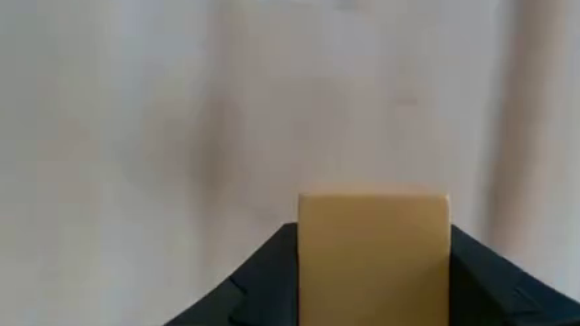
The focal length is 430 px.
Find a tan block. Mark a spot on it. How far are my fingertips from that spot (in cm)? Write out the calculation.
Where the fingertips would meet: at (362, 240), depth ≈ 10.9 cm
Tan block: at (371, 236), depth ≈ 8.7 cm
Ahead = object depth - fingertip depth = 8.7 - 10.9 = -2.2 cm
Right of the fingertips ≈ 0.0 cm
Down from the fingertips ≈ -0.4 cm
Total distance = √(ahead² + right² + down²) = √((-2.2)² + 0.0² + (-0.4)²) = 2.2 cm
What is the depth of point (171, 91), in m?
0.14
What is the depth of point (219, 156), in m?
0.15
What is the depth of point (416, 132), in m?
0.15
